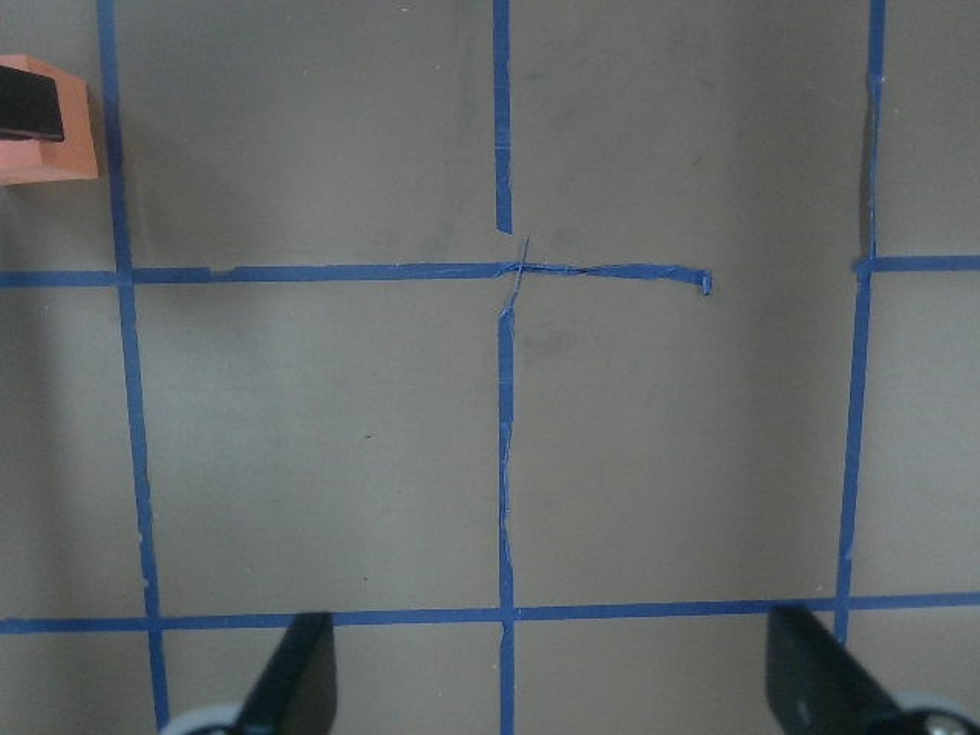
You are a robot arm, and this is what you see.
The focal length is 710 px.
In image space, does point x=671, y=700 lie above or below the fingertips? Point x=671, y=700 appears below the fingertips in the picture.
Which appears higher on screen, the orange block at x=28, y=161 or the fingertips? The orange block at x=28, y=161 is higher in the 2D image.
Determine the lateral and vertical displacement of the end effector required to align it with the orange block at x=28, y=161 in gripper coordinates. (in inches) It's 10.4 inches left and 5.8 inches up in the gripper's frame.
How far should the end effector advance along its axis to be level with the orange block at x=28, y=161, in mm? The orange block at x=28, y=161 is 234 millimetres ahead.
